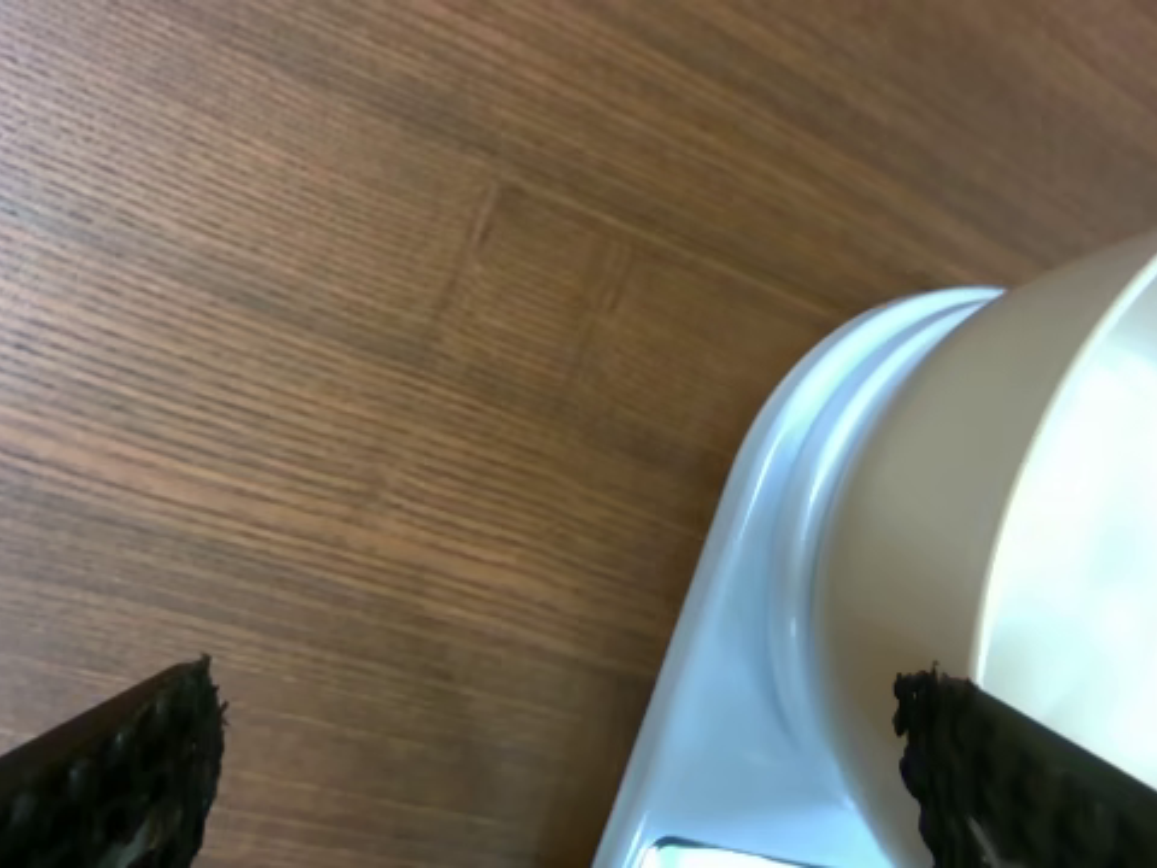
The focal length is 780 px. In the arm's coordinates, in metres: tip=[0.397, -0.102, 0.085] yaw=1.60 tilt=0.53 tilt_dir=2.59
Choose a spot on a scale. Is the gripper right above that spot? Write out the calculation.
Scale: pixel (731, 799)
Spot straight below the gripper: (451, 568)
Offset right in the picture ≈ 0.064 m
Offset up in the picture ≈ -0.055 m
Picture right, in the arm's axes = (cos(yaw), sin(yaw)) = (cos(1.60), sin(1.60)) = (-0.029, 1.000)
Picture up, in the arm's axes = (-sin(yaw), cos(yaw)) = (-1.000, -0.029)
Move = offset right × picture right + offset up × picture up = 0.064 × (-0.029, 1.000) + (-0.055) × (-1.000, -0.029) = (0.053, 0.066) m
New position = tip + move = (0.397, -0.102) + (0.053, 0.066) = (0.450, -0.036) m
Distance to move = √(0.053² + 0.066²) = 0.085 m
Lined up (within 0.02 m)? 0.085 ≥ 0.02, so no
